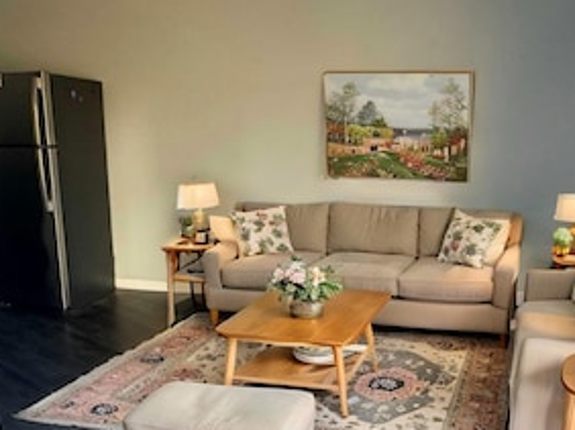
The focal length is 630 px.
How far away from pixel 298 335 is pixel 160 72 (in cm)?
305

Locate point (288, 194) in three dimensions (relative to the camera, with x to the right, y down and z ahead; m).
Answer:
(-0.01, -0.14, 5.20)

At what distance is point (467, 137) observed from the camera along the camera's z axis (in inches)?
187

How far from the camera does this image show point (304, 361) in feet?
10.6

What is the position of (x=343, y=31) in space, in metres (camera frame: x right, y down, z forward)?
(0.38, -1.28, 4.92)

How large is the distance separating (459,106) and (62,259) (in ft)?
10.2

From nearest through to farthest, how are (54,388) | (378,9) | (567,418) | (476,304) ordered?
(567,418)
(54,388)
(476,304)
(378,9)

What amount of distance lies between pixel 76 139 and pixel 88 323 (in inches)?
57.8

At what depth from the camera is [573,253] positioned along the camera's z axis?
4390 millimetres

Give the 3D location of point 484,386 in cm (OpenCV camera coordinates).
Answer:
(105, 93, 339)

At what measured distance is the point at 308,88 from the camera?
504cm

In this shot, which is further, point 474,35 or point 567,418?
point 474,35

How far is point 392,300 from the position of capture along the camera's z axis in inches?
167

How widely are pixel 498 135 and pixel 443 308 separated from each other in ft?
4.42

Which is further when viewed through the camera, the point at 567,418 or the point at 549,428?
the point at 549,428

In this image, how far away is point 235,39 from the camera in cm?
512

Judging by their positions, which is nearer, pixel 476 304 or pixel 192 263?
pixel 476 304

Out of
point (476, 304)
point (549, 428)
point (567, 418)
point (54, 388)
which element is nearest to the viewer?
point (567, 418)

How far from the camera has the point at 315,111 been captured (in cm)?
506

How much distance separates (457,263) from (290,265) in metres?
1.56

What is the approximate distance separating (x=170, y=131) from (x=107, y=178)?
0.68 metres

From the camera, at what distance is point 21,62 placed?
555 cm

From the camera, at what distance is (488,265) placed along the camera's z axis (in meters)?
4.26
